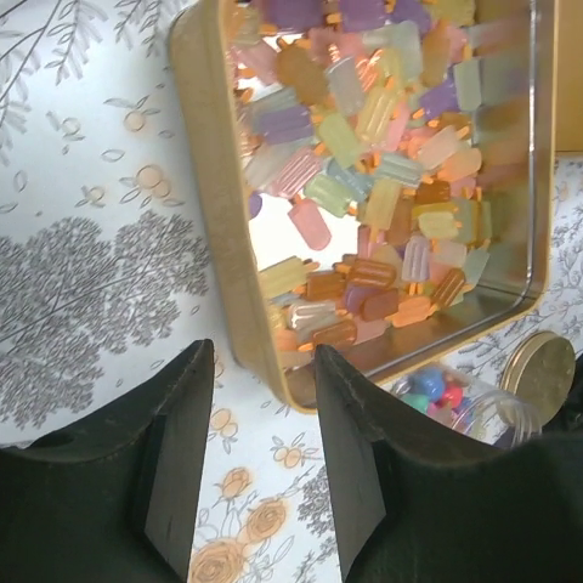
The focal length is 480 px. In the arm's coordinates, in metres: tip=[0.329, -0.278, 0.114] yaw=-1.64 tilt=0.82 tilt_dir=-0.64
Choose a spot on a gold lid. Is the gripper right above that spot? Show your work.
Gold lid: pixel (539, 369)
Where the gripper would land: (168, 296)
Gap right in the image ≈ 0.298 m
Gap up in the image ≈ -0.091 m
Image right, in the arm's axes = (cos(yaw), sin(yaw)) = (cos(-1.64), sin(-1.64)) = (-0.069, -0.998)
Image up, in the arm's axes = (-sin(yaw), cos(yaw)) = (0.998, -0.069)
Move = gap right × image right + gap up × image up = 0.298 × (-0.069, -0.998) + (-0.091) × (0.998, -0.069) = (-0.111, -0.291) m
New position = tip + move = (0.329, -0.278) + (-0.111, -0.291) = (0.218, -0.569) m
Length of the move = √((-0.111)² + (-0.291)²) = 0.311 m
Lined up (within 0.02 m)? 0.311 ≥ 0.02, so no
